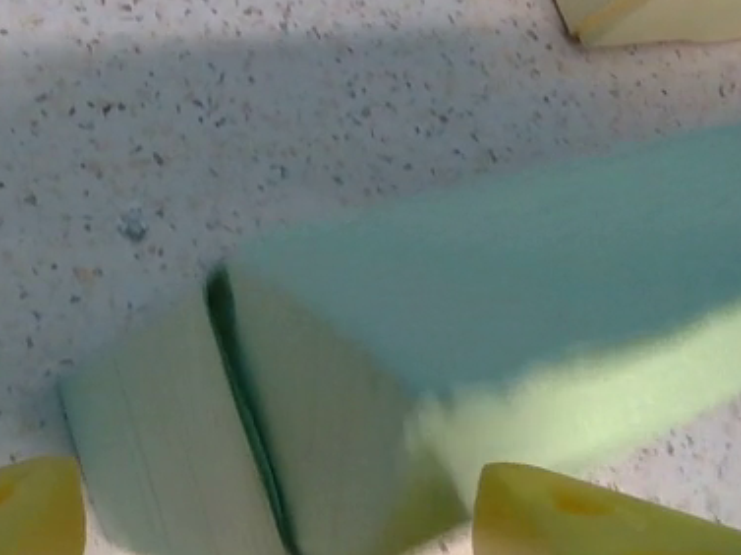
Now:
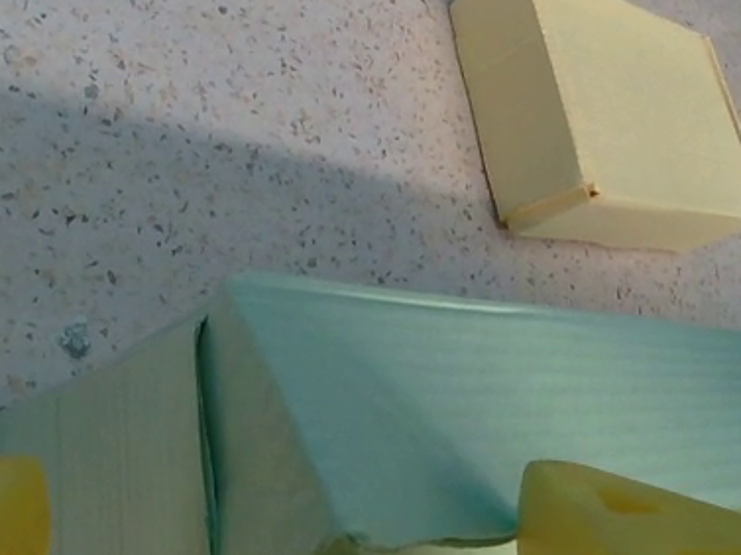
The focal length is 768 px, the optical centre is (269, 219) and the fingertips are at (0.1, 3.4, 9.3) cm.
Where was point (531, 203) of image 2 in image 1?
[602, 8]
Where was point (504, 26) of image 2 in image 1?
out of view
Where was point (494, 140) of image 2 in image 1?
out of view
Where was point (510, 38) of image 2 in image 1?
out of view
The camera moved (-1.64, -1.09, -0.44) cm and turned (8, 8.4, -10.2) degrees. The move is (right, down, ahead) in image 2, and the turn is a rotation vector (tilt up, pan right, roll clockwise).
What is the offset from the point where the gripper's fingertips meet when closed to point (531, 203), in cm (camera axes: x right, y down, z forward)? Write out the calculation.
Same point in image 1: (602, 8)
Lens distortion: small
Corrected for the turn = (602, 8) rotated by (-8, -8.4, 10.2) degrees = (490, 175)
Disparity in x = 490 − 531 = -41 px
Pixels from centre = 490 − 269 = 221 px
Depth = (focal length × move right − pixels from centre × move ahead) / disparity = (768 × (-1.64) − 221 × (-0.44)) / (-41) = (-1259.52 − (-97.24)) / (-41) = -1162.28 / (-41) = 28.3 cm
Right of the camera = (x − centre x) × depth / focal length = (531 − 269) × 28.3 / 768 = 9.7 cm
Down from the camera = (y − centre y) × depth / focal length = (203 − 219) × 28.3 / 768 = -0.6 cm
Offset = (right, down, depth) − fingertips = (9.7, -0.6, 28.3) − (0.1, 3.4, 9.3) = (9.6, -4.0, 19.0) cm
Between the fingers? no
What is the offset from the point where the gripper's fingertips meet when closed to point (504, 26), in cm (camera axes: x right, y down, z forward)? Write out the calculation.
Same point in image 1: out of view, so can't triangulate
Estimated depth ≈ 30.8 cm
Right of the camera = (x − centre x) × depth / focal length = (504 − 269) × 30.8 / 768 = 9.4 cm
Down from the camera = (y − centre y) × depth / focal length = (26 − 219) × 30.8 / 768 = -7.7 cm
Offset = (right, down, depth) − fingertips = (9.4, -7.7, 30.8) − (0.1, 3.4, 9.3) = (9.3, -11.1, 21.5) cm
Between the fingers? no
